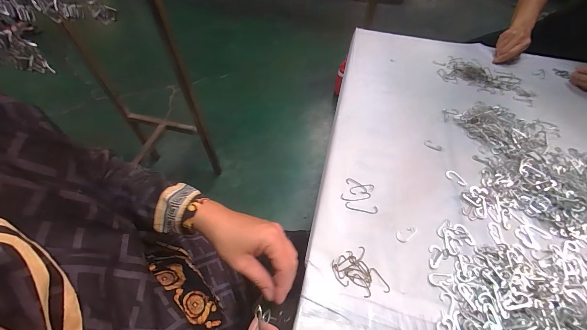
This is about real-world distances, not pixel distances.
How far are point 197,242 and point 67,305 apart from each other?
321 mm

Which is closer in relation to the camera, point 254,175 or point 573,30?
point 573,30

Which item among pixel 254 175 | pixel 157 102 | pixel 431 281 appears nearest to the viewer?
pixel 431 281

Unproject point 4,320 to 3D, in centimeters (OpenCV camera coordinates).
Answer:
(-18.1, 9.7, 15.9)

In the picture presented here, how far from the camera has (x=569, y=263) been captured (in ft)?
1.272

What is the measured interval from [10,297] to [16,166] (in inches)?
3.40

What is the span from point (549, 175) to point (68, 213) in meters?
0.699

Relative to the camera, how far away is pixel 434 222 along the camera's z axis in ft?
1.372

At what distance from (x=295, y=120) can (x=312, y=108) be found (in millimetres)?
148

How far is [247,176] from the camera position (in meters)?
1.436

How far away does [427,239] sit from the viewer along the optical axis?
40.1 cm

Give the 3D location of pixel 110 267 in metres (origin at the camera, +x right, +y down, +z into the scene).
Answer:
(-0.163, 0.091, 0.225)

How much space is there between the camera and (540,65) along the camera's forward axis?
27.74 inches

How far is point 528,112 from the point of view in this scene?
23.41 inches

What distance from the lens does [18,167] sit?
0.179 meters

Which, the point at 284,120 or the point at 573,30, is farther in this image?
the point at 284,120

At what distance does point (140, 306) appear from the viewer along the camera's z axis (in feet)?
0.775

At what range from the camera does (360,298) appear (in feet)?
1.143

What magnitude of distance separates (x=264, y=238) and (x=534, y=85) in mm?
804

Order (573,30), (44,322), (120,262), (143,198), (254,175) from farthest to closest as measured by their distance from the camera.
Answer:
(254,175) → (573,30) → (143,198) → (120,262) → (44,322)

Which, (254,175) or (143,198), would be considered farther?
(254,175)

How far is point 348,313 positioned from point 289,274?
4.50 inches

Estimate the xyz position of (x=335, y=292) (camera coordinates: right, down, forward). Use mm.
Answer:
(58, 178, 353)
